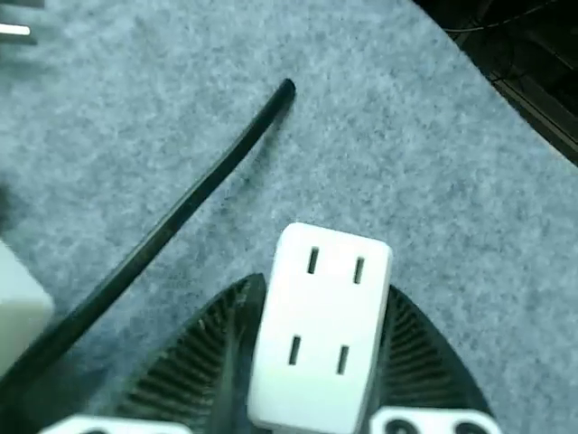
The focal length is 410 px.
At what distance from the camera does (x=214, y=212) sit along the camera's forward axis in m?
0.15

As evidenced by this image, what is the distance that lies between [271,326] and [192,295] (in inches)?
1.92

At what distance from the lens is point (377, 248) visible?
11.1cm

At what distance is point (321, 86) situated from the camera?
163 millimetres

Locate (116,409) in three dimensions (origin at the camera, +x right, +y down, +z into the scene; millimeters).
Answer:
(-36, 37, 80)

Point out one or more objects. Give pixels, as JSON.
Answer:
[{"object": "grey carpet", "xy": [433, 171]}, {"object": "white outlet block", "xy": [323, 330]}, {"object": "black cable", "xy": [181, 208]}]

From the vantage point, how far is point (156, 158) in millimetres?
150

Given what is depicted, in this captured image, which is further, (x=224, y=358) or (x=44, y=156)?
(x=44, y=156)

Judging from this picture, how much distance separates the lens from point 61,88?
148 millimetres

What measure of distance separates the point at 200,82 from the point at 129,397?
0.11 metres

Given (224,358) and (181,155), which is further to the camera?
(181,155)

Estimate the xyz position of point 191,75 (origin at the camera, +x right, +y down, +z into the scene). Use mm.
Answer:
(-41, -54, 155)

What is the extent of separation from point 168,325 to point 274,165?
0.224 feet

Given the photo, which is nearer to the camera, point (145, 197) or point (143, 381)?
point (143, 381)

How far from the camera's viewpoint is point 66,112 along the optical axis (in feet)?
0.48

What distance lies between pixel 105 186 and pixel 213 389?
0.297ft

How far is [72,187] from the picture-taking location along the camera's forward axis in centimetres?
14.4

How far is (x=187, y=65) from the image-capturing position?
0.511 feet
